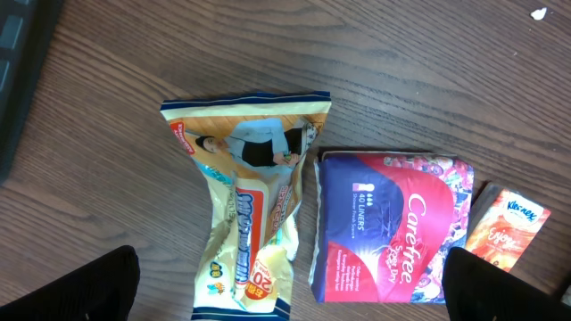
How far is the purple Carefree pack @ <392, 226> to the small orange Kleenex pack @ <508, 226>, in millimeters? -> 126
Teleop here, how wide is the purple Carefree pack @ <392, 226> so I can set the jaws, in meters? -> 0.119
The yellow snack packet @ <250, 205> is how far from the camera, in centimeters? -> 20.9
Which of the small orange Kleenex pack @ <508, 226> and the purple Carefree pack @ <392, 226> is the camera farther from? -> small orange Kleenex pack
